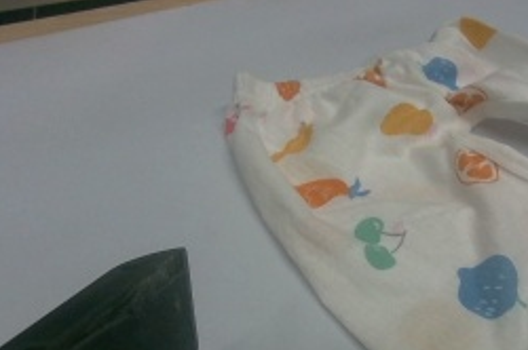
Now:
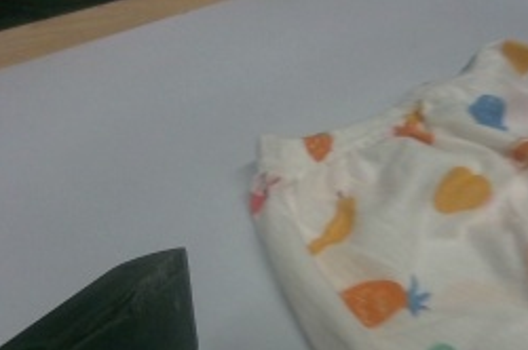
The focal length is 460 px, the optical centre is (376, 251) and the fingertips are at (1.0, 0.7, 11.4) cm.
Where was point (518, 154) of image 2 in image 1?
[460, 100]
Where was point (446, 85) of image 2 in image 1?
[405, 49]
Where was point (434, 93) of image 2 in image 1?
[392, 54]
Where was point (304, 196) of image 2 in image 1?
[271, 123]
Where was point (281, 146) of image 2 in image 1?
[255, 84]
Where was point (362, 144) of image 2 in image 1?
[325, 88]
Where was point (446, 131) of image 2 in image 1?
[398, 79]
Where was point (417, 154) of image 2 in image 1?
[369, 91]
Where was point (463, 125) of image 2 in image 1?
[415, 78]
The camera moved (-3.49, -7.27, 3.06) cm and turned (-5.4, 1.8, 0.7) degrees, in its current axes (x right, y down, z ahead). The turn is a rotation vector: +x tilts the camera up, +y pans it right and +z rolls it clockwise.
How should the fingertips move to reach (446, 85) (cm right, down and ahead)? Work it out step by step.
Same point in image 1: (405, 49)
Lens distortion: small
Without the rotation = (405, 49) rotated by (5.4, -1.8, -0.7) degrees = (389, -5)
Shift in y = -5 - 85 = -90 px
Pixels from centre = -5 - 251 = -256 px
Depth = (focal length · move down - pixels from centre · move ahead) / shift = (460 · (-7.27) - (-256) · 3.06) / (-90) = (-3344.2 - (-783.36)) / (-90) = -2560.84 / (-90) = 28.5 cm
Right of the camera = (x - centre x) · depth / focal length = (446 - 376) · 28.5 / 460 = 4.3 cm
Down from the camera = (y - centre y) · depth / focal length = (85 - 251) · 28.5 / 460 = -10.3 cm
From the fingertips = (right, down, depth) - fingertips = (4.3, -10.3, 28.5) - (1.0, 0.7, 11.4) = (3.3, -11.0, 17.1) cm
Would closing now pinch that exact spot? no
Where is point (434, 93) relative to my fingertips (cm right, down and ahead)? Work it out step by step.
Same point in image 1: (392, 54)
Lens distortion: small
Without the rotation = (392, 54) rotated by (5.4, -1.8, -0.7) degrees = (375, 0)
Shift in y = 0 - 93 = -93 px
Pixels from centre = 0 - 251 = -251 px
Depth = (focal length · move down - pixels from centre · move ahead) / shift = (460 · (-7.27) - (-251) · 3.06) / (-93) = (-3344.2 - (-768.06)) / (-93) = -2576.14 / (-93) = 27.7 cm
Right of the camera = (x - centre x) · depth / focal length = (434 - 376) · 27.7 / 460 = 3.5 cm
Down from the camera = (y - centre y) · depth / focal length = (93 - 251) · 27.7 / 460 = -9.5 cm
From the fingertips = (right, down, depth) - fingertips = (3.5, -9.5, 27.7) - (1.0, 0.7, 11.4) = (2.5, -10.2, 16.3) cm
Would closing now pinch that exact spot? no
